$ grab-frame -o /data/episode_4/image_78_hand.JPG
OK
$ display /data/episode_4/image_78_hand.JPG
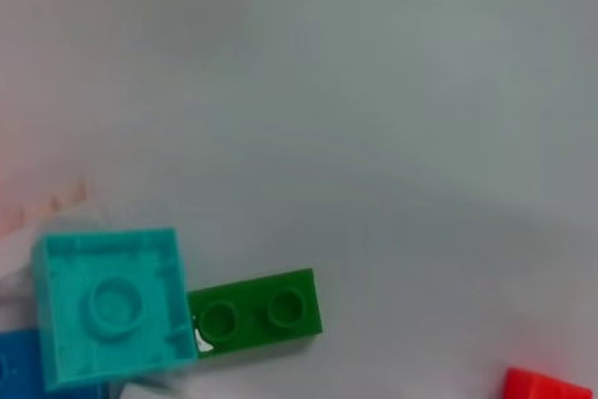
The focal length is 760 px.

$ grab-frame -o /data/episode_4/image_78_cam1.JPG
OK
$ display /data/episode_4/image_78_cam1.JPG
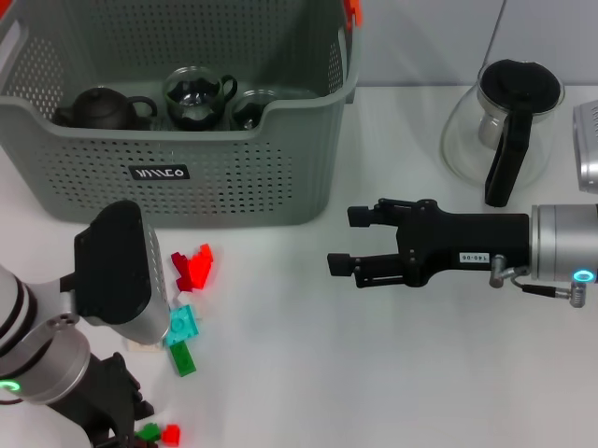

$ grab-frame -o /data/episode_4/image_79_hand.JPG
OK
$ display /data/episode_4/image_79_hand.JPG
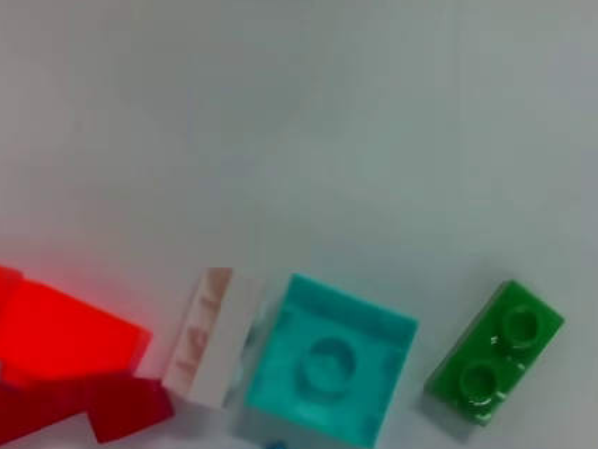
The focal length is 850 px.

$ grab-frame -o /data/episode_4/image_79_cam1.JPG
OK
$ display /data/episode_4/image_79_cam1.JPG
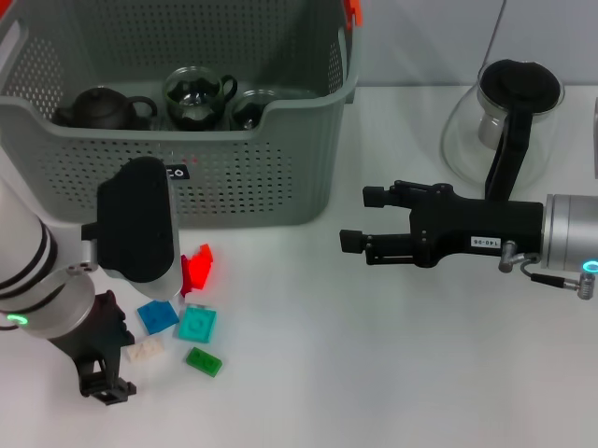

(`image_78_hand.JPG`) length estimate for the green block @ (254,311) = 0.03 meters.
